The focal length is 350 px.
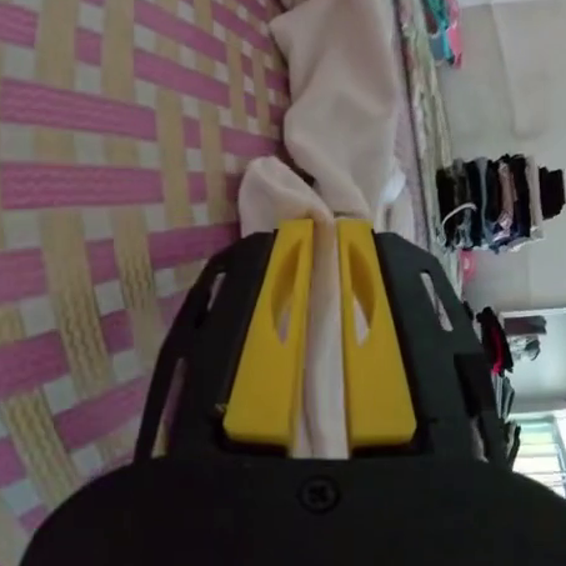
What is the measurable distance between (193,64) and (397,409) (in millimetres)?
140

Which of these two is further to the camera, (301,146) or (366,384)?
(301,146)

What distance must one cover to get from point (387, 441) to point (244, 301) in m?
0.048

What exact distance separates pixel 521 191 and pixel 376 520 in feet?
3.161

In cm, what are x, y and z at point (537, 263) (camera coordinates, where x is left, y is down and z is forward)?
(-141.9, -6.5, 163.9)

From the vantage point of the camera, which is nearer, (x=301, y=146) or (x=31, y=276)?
(x=31, y=276)

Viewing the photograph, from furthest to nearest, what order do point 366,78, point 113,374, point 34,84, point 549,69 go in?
1. point 549,69
2. point 366,78
3. point 113,374
4. point 34,84

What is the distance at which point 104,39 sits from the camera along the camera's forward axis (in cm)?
8.7

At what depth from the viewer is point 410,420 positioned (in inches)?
2.59

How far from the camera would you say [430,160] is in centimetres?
80.6

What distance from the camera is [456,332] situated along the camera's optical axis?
78 millimetres

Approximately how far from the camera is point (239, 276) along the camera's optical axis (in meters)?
0.098

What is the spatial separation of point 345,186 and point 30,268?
0.515 ft

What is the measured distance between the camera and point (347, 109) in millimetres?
177

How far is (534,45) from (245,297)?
87.78 inches

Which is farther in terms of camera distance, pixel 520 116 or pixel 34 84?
pixel 520 116

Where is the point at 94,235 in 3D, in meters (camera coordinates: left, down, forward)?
(0.054, -0.012, 0.093)

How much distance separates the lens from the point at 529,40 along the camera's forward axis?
1304 millimetres

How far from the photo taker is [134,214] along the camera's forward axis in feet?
0.344

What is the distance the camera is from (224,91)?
0.141 m

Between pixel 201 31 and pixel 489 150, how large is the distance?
6.513 ft

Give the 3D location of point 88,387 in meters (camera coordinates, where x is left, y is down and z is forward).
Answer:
(0.054, 0.030, 0.090)

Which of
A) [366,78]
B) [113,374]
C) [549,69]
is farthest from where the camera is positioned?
[549,69]
